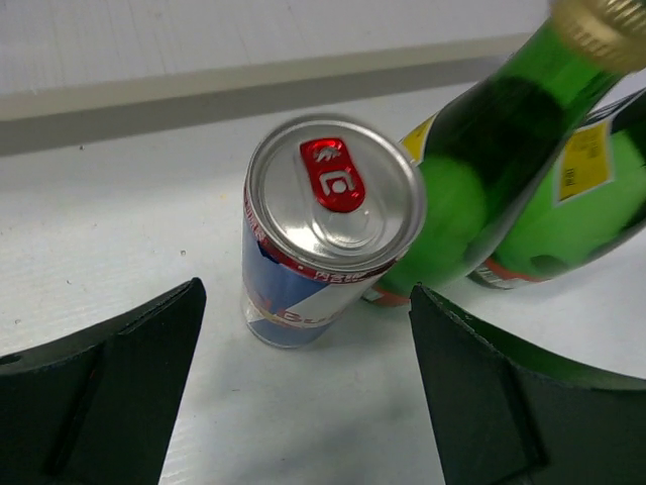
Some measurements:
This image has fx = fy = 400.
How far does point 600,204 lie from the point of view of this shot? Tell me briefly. From the viewpoint of this photo, point 600,204 is 16.7 centimetres away.
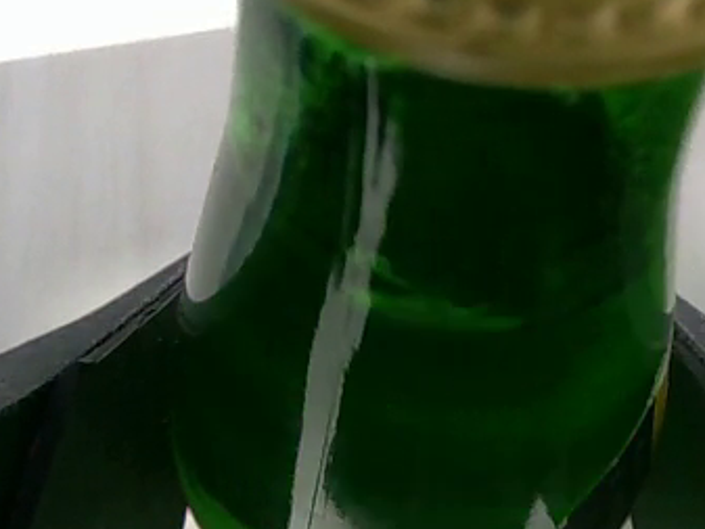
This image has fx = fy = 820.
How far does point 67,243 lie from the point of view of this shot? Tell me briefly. From the viewpoint of this photo, point 67,243 is 23.4 centimetres away.
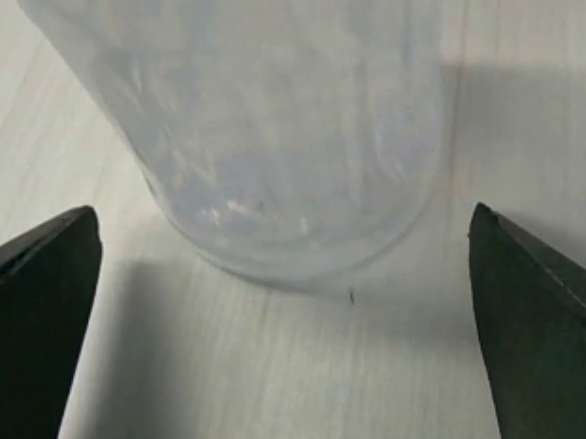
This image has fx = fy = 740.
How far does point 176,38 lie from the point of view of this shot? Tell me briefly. From the viewpoint of this photo, point 176,38 is 8.9 centimetres away.
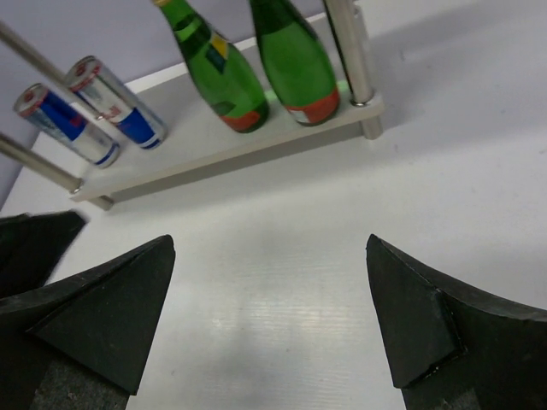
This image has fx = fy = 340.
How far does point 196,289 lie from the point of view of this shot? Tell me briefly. From the viewpoint of this photo, point 196,289 is 43.2 centimetres away.
